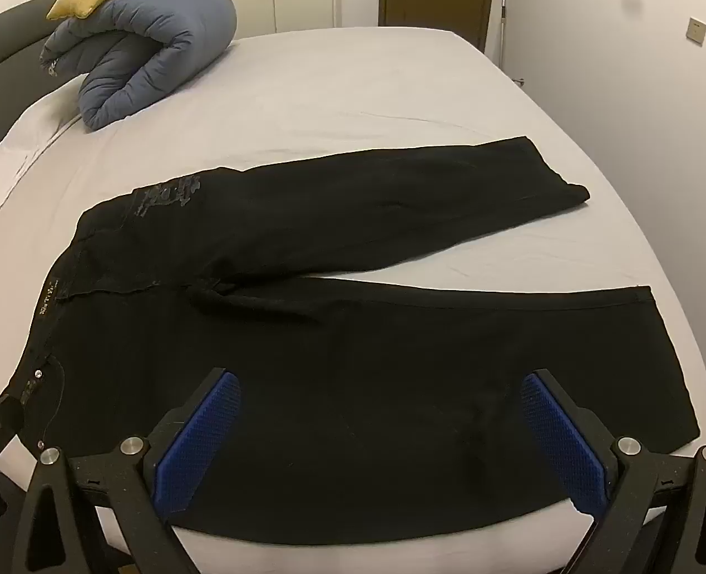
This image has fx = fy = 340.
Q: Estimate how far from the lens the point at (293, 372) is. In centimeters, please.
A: approximately 34.9 cm
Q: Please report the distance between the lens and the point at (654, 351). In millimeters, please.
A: approximately 343 mm
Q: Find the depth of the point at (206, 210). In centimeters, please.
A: approximately 48.4 cm
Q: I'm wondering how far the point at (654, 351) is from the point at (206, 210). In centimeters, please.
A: approximately 70.1 cm
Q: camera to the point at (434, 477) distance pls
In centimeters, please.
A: approximately 28.7 cm
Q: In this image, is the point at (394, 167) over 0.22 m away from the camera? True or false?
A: true
